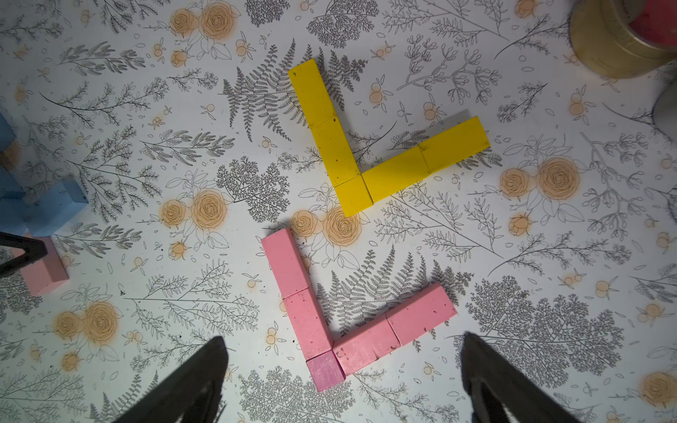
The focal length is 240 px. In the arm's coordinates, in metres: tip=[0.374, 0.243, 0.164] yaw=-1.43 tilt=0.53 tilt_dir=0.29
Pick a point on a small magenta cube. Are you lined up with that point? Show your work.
Small magenta cube: pixel (325, 369)
Where the gripper would land: (356, 274)
Offset right in the image ≈ -0.030 m
Offset up in the image ≈ -0.085 m
Image right, in the arm's axes = (cos(yaw), sin(yaw)) = (cos(-1.43), sin(-1.43)) = (0.140, -0.990)
Image up, in the arm's axes = (-sin(yaw), cos(yaw)) = (0.990, 0.140)
Move = offset right × image right + offset up × image up = -0.030 × (0.140, -0.990) + (-0.085) × (0.990, 0.140) = (-0.088, 0.018) m
New position = tip + move = (0.374, 0.243) + (-0.088, 0.018) = (0.286, 0.261) m
Length of the move = √((-0.088)² + 0.018²) = 0.090 m
Lined up (within 0.02 m)? 0.090 ≥ 0.02, so no
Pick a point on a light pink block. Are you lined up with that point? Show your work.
Light pink block: pixel (283, 254)
Where the gripper would land: (356, 274)
Offset right in the image ≈ -0.073 m
Offset up in the image ≈ 0.019 m
Image right, in the arm's axes = (cos(yaw), sin(yaw)) = (cos(-1.43), sin(-1.43)) = (0.140, -0.990)
Image up, in the arm's axes = (-sin(yaw), cos(yaw)) = (0.990, 0.140)
Move = offset right × image right + offset up × image up = -0.073 × (0.140, -0.990) + 0.019 × (0.990, 0.140) = (0.009, 0.075) m
New position = tip + move = (0.374, 0.243) + (0.009, 0.075) = (0.383, 0.318) m
Length of the move = √(0.009² + 0.075²) = 0.076 m
Lined up (within 0.02 m)? 0.076 ≥ 0.02, so no
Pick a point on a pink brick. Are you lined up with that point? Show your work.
Pink brick: pixel (370, 341)
Where the gripper would land: (356, 274)
Offset right in the image ≈ 0.014 m
Offset up in the image ≈ -0.058 m
Image right, in the arm's axes = (cos(yaw), sin(yaw)) = (cos(-1.43), sin(-1.43)) = (0.140, -0.990)
Image up, in the arm's axes = (-sin(yaw), cos(yaw)) = (0.990, 0.140)
Move = offset right × image right + offset up × image up = 0.014 × (0.140, -0.990) + (-0.058) × (0.990, 0.140) = (-0.055, -0.022) m
New position = tip + move = (0.374, 0.243) + (-0.055, -0.022) = (0.319, 0.221) m
Length of the move = √((-0.055)² + (-0.022)²) = 0.059 m
Lined up (within 0.02 m)? 0.059 ≥ 0.02, so no
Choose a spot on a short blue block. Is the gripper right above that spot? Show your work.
Short blue block: pixel (62, 201)
Where the gripper would land: (356, 274)
Offset right in the image ≈ -0.322 m
Offset up in the image ≈ 0.071 m
Image right, in the arm's axes = (cos(yaw), sin(yaw)) = (cos(-1.43), sin(-1.43)) = (0.140, -0.990)
Image up, in the arm's axes = (-sin(yaw), cos(yaw)) = (0.990, 0.140)
Move = offset right × image right + offset up × image up = -0.322 × (0.140, -0.990) + 0.071 × (0.990, 0.140) = (0.025, 0.329) m
New position = tip + move = (0.374, 0.243) + (0.025, 0.329) = (0.399, 0.572) m
Length of the move = √(0.025² + 0.329²) = 0.330 m
Lined up (within 0.02 m)? 0.330 ≥ 0.02, so no
